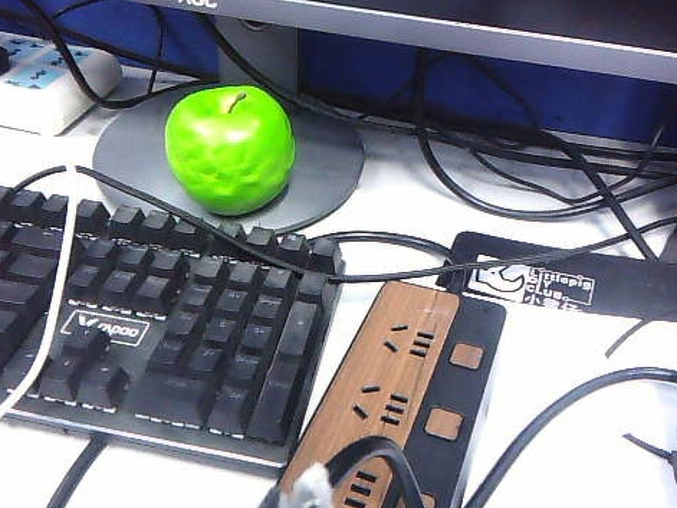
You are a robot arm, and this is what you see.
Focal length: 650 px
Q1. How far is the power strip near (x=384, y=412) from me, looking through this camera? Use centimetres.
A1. 29.8

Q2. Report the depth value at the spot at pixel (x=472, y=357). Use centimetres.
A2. 31.9

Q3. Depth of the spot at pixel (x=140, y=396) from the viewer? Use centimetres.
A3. 30.3

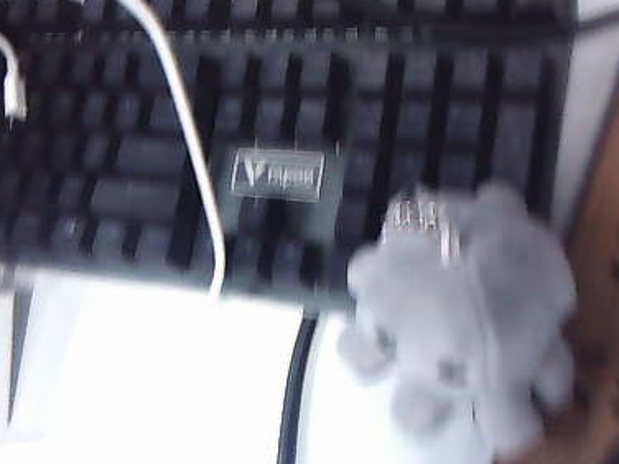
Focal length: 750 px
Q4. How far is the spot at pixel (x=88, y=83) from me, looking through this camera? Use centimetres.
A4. 34.9

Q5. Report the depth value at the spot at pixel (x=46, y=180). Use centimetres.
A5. 35.0

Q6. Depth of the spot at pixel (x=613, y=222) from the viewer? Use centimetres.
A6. 25.0

